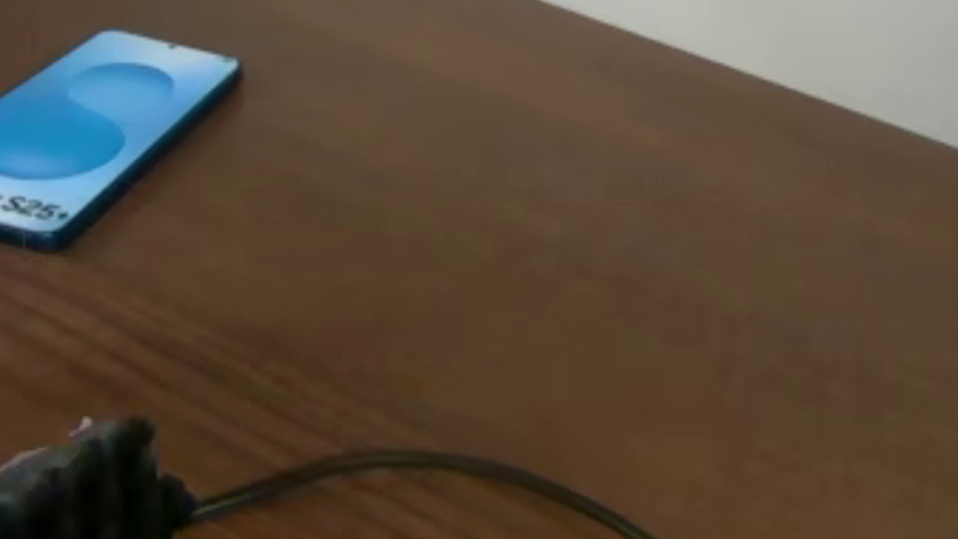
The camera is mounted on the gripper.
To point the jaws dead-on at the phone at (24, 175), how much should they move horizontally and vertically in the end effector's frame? 230 millimetres to the left / 93 millimetres down.
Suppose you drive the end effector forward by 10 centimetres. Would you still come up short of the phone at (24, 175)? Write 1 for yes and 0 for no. 1
